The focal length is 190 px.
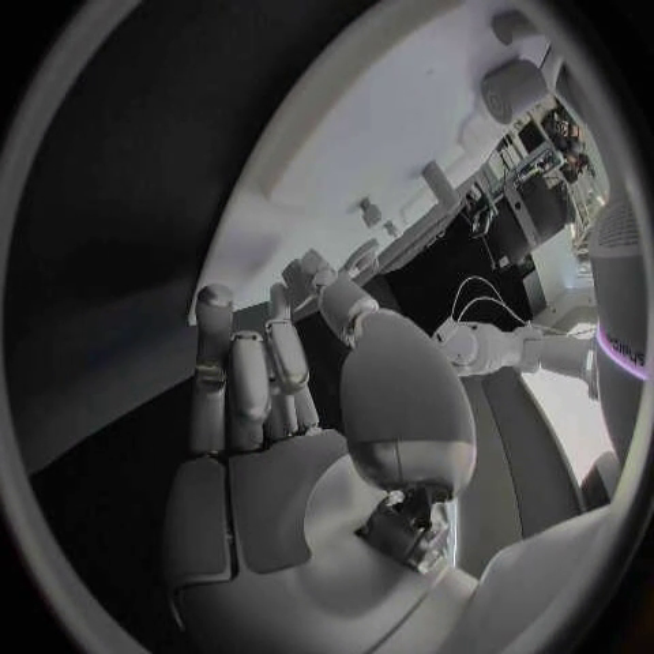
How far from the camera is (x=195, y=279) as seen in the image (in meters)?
0.097

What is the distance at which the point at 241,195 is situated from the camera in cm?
6.8

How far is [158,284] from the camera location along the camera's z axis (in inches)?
3.00

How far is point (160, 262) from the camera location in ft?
0.221

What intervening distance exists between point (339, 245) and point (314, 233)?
0.224 feet

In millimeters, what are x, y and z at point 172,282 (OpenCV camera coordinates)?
(-86, -20, 84)

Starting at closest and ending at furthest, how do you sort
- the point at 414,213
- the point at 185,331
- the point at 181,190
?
the point at 181,190 < the point at 185,331 < the point at 414,213

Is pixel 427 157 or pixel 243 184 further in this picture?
pixel 427 157

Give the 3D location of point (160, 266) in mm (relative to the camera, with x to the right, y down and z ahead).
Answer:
(-81, -24, 69)

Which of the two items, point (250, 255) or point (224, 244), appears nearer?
point (224, 244)

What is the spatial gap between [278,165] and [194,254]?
0.198 ft

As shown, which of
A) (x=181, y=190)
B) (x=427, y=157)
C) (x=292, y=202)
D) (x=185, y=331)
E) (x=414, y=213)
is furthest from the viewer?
(x=414, y=213)

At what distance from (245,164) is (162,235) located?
0.145 feet

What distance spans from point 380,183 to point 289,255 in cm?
8.2

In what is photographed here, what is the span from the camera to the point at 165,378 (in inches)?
6.74

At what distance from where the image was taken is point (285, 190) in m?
0.065

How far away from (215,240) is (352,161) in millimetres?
73

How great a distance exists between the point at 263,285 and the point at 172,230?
0.327ft

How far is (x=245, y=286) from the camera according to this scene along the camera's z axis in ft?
0.453

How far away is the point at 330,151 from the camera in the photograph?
60 millimetres

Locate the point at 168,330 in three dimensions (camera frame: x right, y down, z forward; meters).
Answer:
(-0.119, 0.003, 0.113)

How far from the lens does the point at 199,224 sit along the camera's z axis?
2.77 inches

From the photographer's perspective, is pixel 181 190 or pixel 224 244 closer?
pixel 181 190
